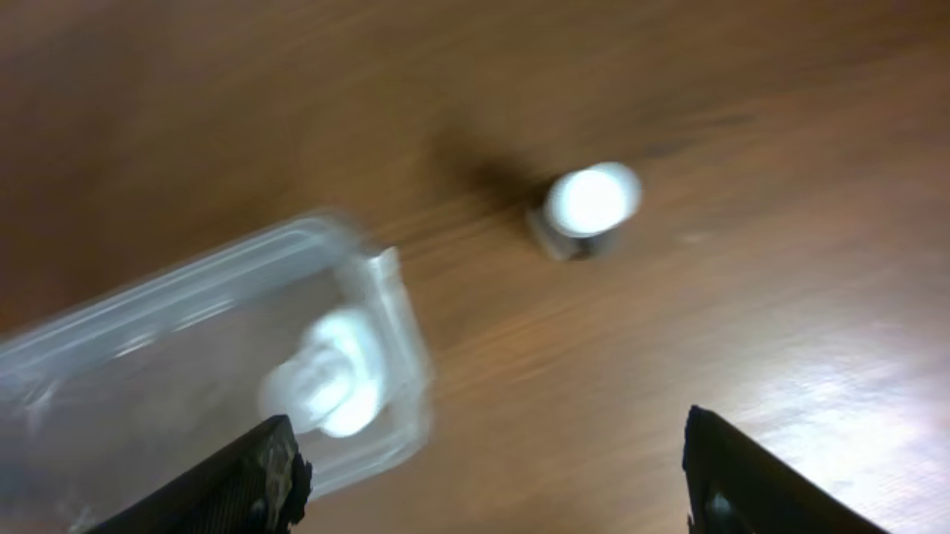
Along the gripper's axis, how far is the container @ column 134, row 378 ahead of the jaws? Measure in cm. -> 21.4 centimeters or so.
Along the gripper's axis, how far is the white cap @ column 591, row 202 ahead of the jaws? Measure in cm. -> 14.1 centimeters or so.
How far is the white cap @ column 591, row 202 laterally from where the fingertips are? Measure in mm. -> About 54 millimeters to the right.
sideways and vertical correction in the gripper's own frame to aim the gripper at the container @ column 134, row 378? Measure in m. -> Go 0.251 meters to the left and 0.153 meters down.
